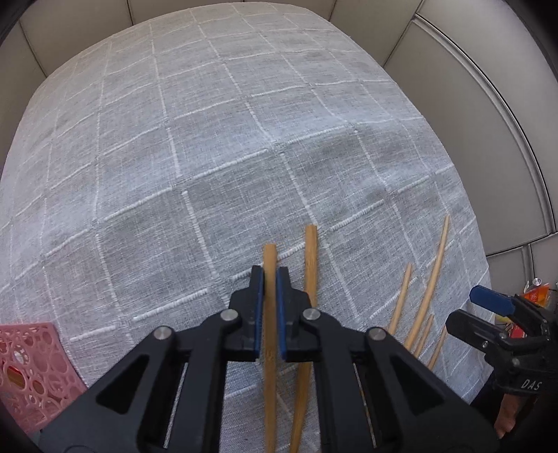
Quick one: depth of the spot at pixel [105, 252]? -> 4.5 inches from the camera.
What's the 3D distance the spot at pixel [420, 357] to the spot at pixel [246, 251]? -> My estimate is 6.5 inches.
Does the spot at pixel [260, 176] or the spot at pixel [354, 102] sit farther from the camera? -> The spot at pixel [354, 102] is further away.
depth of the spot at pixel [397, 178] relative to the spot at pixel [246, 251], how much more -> 1.2 inches.
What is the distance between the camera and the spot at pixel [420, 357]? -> About 4.7 inches.
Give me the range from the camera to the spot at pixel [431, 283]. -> Approximately 5.3 inches.
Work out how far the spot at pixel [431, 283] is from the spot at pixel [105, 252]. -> approx 9.5 inches
